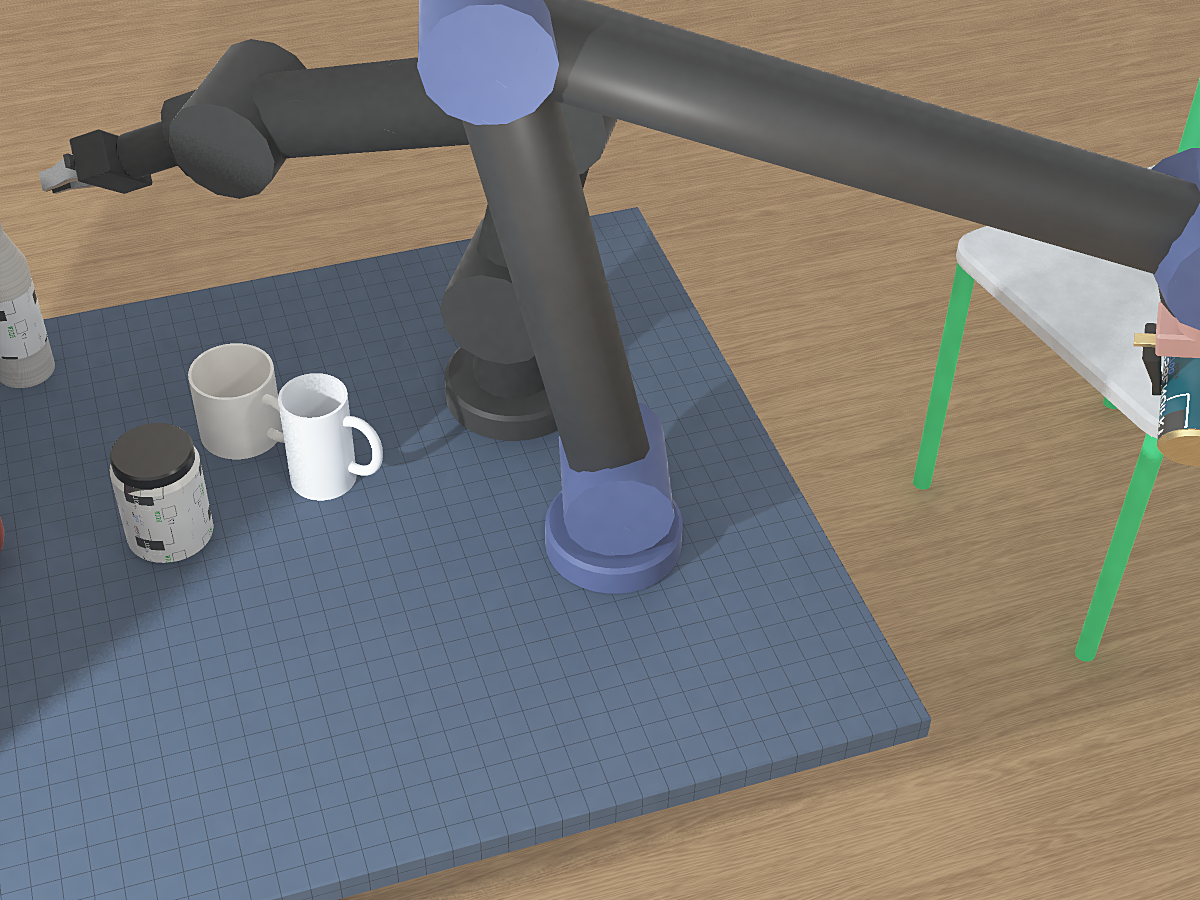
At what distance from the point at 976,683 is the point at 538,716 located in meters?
1.044

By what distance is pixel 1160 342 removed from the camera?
149.1 cm

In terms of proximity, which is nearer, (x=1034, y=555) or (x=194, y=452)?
(x=194, y=452)

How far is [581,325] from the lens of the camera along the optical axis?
4.716 ft

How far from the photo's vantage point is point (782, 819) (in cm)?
224.2

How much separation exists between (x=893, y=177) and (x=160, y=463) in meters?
0.715

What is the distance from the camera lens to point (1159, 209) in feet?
4.362

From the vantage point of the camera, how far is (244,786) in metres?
1.478

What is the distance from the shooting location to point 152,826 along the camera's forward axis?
1.449 meters

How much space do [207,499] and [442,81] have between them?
1.888ft

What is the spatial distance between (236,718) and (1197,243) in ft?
2.917

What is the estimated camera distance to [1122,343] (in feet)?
7.268

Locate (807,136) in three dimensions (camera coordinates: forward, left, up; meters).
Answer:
(1.286, -0.153, 0.231)

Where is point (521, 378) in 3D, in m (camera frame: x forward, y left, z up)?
(1.758, 0.079, 0.072)

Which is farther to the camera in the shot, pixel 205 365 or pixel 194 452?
pixel 205 365

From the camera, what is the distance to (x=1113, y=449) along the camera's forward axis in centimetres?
273.7

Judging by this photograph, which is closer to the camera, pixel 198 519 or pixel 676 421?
pixel 198 519
